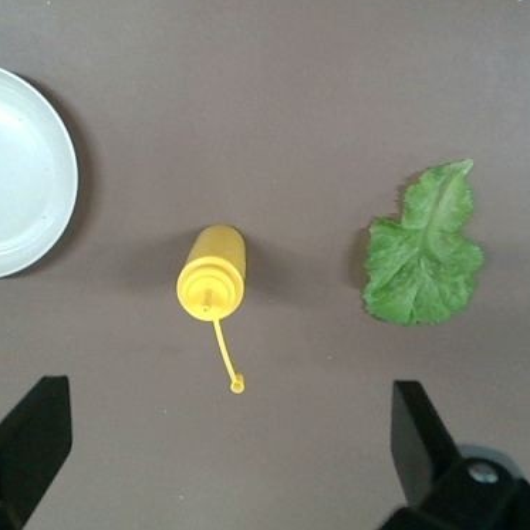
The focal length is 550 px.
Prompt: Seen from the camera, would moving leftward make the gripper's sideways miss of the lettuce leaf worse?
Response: yes

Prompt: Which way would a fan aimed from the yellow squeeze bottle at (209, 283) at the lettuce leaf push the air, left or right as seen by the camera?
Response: right

